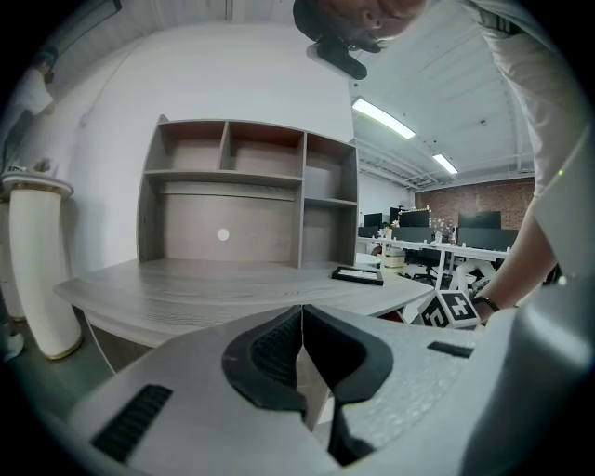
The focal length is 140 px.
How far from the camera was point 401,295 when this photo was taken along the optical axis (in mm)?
294

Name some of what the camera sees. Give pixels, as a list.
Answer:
- tall white cylinder (36, 270)

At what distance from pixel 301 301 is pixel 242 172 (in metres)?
0.445

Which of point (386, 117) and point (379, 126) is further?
point (379, 126)

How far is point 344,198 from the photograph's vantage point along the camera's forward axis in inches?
26.50

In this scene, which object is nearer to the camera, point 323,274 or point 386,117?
point 323,274

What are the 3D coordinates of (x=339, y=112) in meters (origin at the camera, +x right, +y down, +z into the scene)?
(0.253, -0.761, 0.690)

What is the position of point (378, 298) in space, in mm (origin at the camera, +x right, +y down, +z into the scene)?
(184, 146, 284)

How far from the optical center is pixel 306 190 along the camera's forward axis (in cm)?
65.2

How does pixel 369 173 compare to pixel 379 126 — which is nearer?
pixel 379 126

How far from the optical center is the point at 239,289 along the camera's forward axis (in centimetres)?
31.1

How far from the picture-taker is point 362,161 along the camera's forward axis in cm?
359.7

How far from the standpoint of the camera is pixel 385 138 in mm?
2368

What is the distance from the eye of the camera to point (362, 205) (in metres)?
4.098

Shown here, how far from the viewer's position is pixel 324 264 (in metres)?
0.611

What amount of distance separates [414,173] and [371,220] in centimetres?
229.8

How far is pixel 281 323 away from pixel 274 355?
19 millimetres

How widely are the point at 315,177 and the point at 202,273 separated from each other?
24.65 inches
